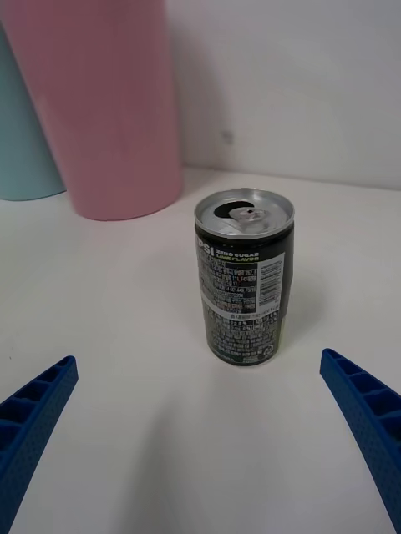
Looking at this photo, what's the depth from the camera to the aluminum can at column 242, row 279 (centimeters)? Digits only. 16.8
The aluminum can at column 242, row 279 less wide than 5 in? Yes
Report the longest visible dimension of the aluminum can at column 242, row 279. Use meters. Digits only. 0.112
